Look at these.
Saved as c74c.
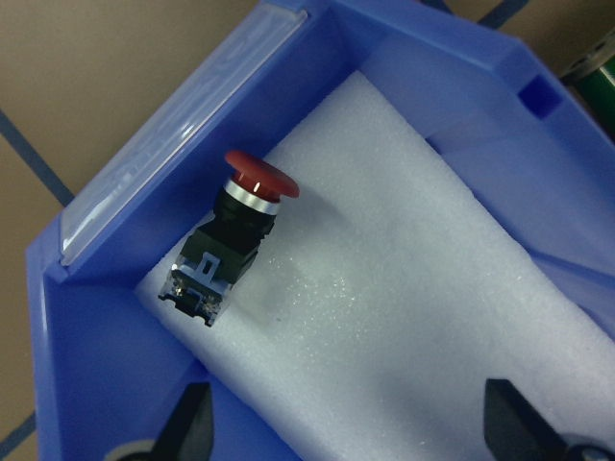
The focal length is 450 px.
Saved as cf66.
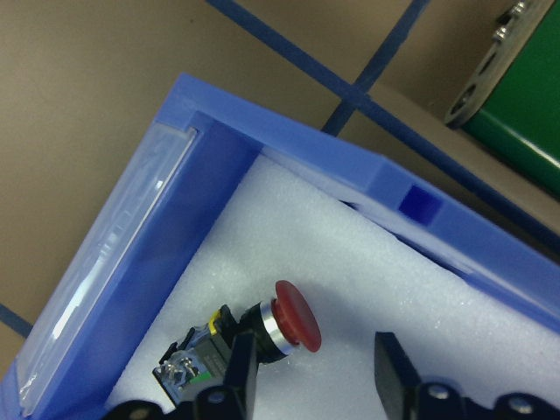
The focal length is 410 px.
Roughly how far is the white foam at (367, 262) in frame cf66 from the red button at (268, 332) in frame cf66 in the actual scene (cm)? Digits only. 7.0
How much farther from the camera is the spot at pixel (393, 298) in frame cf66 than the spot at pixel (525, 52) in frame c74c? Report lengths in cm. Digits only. 10.4
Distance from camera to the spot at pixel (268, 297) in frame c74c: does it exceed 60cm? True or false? false
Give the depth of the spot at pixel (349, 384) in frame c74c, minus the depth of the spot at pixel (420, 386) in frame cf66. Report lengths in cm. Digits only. 12.5
